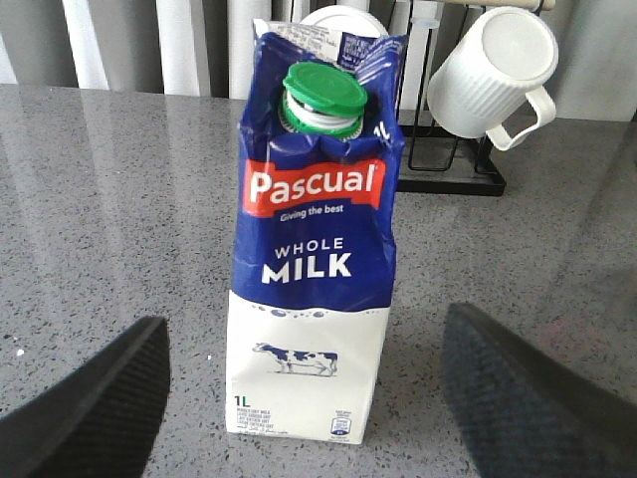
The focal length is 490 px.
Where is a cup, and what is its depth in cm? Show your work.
Location: (499, 67)
Endpoints: (457, 46), (551, 119)
Apparent size = √((551 - 457)² + (119 - 46)²) = 119 px
Physical size ≈ 9.9 cm
Distance from the camera = focal length × physical size / apparent size = 490 × 9.9 / 119 = 40.8 cm
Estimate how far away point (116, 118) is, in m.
0.57
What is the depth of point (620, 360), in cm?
32.9
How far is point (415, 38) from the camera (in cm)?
57.0
